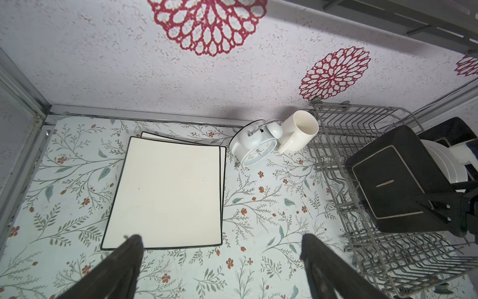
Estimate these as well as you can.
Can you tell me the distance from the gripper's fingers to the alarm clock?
Approximately 26.0 centimetres
